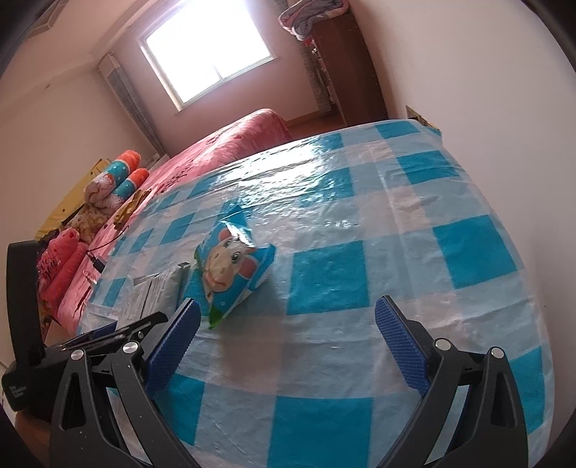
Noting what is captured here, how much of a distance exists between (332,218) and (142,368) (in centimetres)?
17.6

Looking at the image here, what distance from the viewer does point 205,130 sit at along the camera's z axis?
8.081 ft

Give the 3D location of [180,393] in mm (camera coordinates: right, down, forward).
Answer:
(-85, 120, 125)

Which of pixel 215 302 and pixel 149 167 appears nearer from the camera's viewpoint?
pixel 215 302

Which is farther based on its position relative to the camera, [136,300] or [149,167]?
[149,167]

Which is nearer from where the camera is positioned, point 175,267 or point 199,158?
point 175,267

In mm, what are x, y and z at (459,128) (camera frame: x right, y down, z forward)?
(480, -312, 435)

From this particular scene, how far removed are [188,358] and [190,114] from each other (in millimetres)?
2990

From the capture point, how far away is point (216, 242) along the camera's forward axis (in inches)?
7.21

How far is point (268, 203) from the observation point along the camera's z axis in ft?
0.82

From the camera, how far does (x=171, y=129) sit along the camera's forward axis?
96.06 inches

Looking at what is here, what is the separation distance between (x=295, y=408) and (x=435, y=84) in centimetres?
80.5

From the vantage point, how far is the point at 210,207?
0.31 meters

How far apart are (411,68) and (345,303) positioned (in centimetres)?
90.0

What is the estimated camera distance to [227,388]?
120 millimetres

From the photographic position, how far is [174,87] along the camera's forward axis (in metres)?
2.12

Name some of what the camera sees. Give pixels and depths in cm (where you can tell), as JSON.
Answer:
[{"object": "table", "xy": [360, 223], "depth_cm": 17.6}, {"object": "cow packet", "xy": [234, 266], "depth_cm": 15.3}, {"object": "grey packet", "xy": [155, 292], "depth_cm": 18.5}, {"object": "white wall", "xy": [504, 90]}]

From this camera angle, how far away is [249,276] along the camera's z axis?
15.0 centimetres
